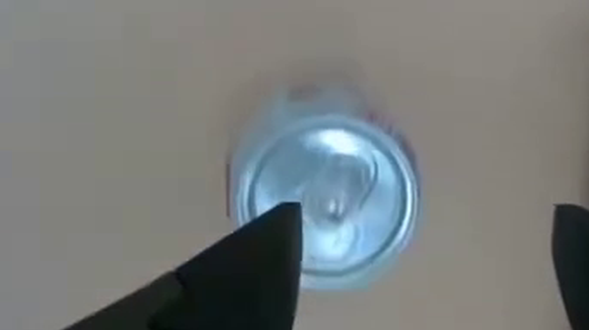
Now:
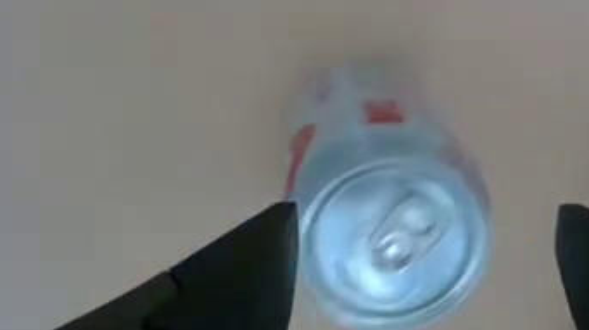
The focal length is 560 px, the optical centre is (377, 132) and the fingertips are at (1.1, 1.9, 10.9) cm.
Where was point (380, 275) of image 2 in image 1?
[324, 232]
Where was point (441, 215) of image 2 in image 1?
[368, 167]
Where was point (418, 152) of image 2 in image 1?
[334, 112]
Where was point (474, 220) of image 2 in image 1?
[401, 169]
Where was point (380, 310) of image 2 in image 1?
[330, 268]
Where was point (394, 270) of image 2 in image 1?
[336, 226]
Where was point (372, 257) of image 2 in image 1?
[313, 215]
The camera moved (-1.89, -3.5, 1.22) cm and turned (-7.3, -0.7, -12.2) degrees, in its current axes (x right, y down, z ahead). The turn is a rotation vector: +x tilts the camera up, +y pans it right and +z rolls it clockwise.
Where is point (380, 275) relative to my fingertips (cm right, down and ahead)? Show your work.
In image 1: (324, 232)
Lens distortion: small
Corrected for the turn = (324, 232) rotated by (7.3, 0.7, 12.2) degrees = (319, 148)
Parallax in y = 148 - 275 = -127 px
Pixels from centre = 148 - 132 = 16 px
Depth = (focal length * move down - pixels from centre * move ahead) / parallax = (560 * (-3.5) - 16 * 1.22) / (-127) = (-1960 - 19.52) / (-127) = -1979.52 / (-127) = 15.6 cm
Right of the camera = (x - centre x) * depth / focal length = (380 - 377) * 15.6 / 560 = 0.1 cm
Down from the camera = (y - centre y) * depth / focal length = (275 - 132) * 15.6 / 560 = 4.0 cm
Offset = (right, down, depth) - fingertips = (0.1, 4.0, 15.6) - (1.1, 1.9, 10.9) = (-1.0, 2.1, 4.7) cm
Would closing now pinch that exact spot? no
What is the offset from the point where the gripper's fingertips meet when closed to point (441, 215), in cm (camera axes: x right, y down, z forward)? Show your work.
In image 1: (368, 167)
Lens distortion: small
Corrected for the turn = (368, 167) rotated by (7.3, 0.7, 12.2) degrees = (375, 94)
Parallax in y = 94 - 215 = -121 px
Pixels from centre = 94 - 132 = -38 px
Depth = (focal length * move down - pixels from centre * move ahead) / parallax = (560 * (-3.5) - (-38) * 1.22) / (-121) = (-1960 - (-46.36)) / (-121) = -1913.64 / (-121) = 15.8 cm
Right of the camera = (x - centre x) * depth / focal length = (441 - 377) * 15.8 / 560 = 1.8 cm
Down from the camera = (y - centre y) * depth / focal length = (215 - 132) * 15.8 / 560 = 2.3 cm
Offset = (right, down, depth) - fingertips = (1.8, 2.3, 15.8) - (1.1, 1.9, 10.9) = (0.7, 0.4, 4.9) cm
Would closing now pinch that exact spot? no
